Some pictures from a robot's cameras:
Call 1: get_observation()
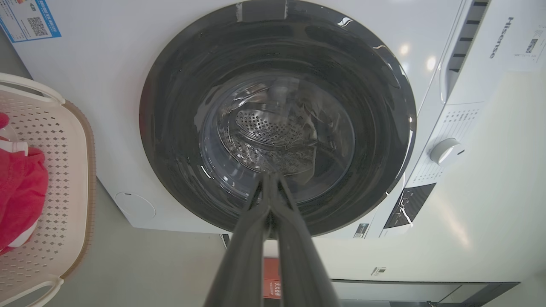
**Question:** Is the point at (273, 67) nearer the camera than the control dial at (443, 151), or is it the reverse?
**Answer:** Checking the point at (273, 67) against the control dial at (443, 151), the one with less depth is the point at (273, 67).

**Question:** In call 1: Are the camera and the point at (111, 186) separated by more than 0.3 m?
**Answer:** Yes

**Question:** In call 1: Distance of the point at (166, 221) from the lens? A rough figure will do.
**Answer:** The point at (166, 221) has a depth from the camera of 0.56 m.

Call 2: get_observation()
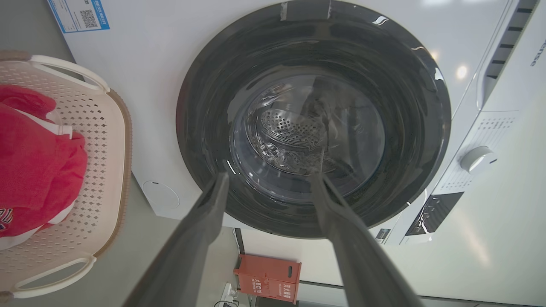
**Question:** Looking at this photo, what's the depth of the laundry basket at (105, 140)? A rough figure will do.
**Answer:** Measured from the camera, the laundry basket at (105, 140) is 0.37 m away.

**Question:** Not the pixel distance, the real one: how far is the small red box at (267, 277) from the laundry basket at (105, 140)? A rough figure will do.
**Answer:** Taking depth into account, the small red box at (267, 277) and the laundry basket at (105, 140) are 1.27 m apart.

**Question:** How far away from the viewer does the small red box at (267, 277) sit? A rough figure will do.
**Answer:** The range from the camera to the small red box at (267, 277) is 1.28 m.

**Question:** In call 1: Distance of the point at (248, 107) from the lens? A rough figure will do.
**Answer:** The range from the camera to the point at (248, 107) is 0.39 m.

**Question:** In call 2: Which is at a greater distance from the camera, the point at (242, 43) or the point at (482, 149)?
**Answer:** In terms of distance to the camera, between the point at (242, 43) and the point at (482, 149) the larger belongs to the point at (482, 149).

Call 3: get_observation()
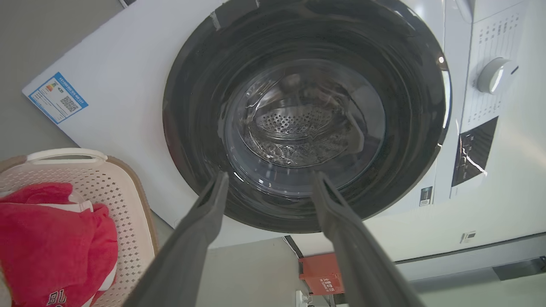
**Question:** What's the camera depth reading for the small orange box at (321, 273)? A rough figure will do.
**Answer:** The small orange box at (321, 273) is at a depth of 1.26 m.

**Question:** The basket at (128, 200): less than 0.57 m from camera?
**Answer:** Yes

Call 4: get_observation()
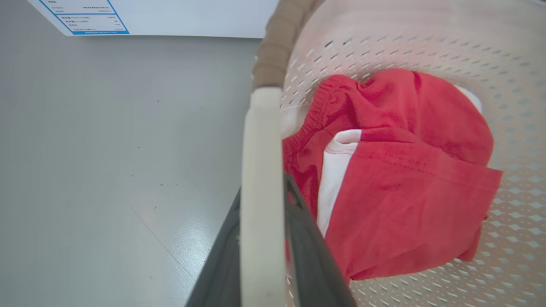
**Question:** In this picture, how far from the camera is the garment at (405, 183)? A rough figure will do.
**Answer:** The camera is separated from the garment at (405, 183) by 0.13 m.

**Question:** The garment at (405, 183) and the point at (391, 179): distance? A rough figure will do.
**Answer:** In the real scene, the garment at (405, 183) and the point at (391, 179) are separated by 0.01 m, point to point.

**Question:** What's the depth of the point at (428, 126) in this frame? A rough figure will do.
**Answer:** The point at (428, 126) lies at roughly 0.15 m from the camera.

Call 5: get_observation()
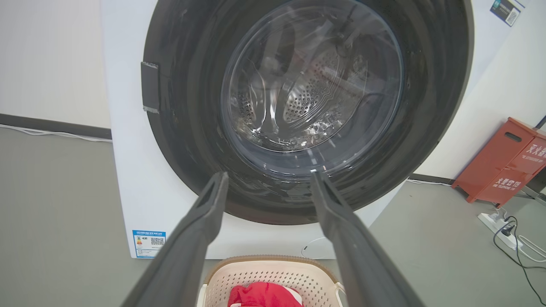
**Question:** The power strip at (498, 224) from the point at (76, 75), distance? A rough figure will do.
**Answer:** The estimated distance from the point at (76, 75) to the power strip at (498, 224) is 1.72 m.

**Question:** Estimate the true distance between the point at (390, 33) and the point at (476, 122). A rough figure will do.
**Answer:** The distance separating the point at (390, 33) and the point at (476, 122) is roughly 0.99 m.

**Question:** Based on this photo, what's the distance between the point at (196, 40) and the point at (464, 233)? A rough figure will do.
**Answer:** The straight-line distance between the point at (196, 40) and the point at (464, 233) is 1.16 m.

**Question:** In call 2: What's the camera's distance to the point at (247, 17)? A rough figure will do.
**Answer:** The point at (247, 17) lies at roughly 0.28 m from the camera.

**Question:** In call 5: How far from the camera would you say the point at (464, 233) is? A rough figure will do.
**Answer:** The camera sees the point at (464, 233) at a depth of 0.81 m.

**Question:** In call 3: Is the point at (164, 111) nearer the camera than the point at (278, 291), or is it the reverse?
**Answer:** In the depth comparison of the point at (164, 111) and the point at (278, 291), the closer one is the point at (164, 111).

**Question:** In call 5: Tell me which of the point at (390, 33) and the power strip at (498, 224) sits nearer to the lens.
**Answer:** Checking the point at (390, 33) against the power strip at (498, 224), the one with less depth is the point at (390, 33).

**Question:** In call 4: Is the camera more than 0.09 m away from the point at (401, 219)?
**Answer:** Yes

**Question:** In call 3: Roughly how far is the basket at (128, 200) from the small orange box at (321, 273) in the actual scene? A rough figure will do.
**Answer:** Straight-line distance, the basket at (128, 200) to the small orange box at (321, 273): 1.24 m.

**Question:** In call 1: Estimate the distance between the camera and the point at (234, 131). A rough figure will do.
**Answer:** The estimated depth of the point at (234, 131) from the camera is 0.42 m.

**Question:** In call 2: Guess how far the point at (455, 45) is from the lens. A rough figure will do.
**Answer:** Relative to the camera, the point at (455, 45) sits at a depth of 0.28 m.

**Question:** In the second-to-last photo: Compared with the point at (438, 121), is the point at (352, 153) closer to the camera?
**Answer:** Yes

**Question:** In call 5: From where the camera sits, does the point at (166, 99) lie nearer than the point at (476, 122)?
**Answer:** Yes

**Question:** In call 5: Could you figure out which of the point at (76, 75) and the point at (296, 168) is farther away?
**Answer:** When the point at (76, 75) and the point at (296, 168) are compared by camera distance, the farther is the point at (76, 75).

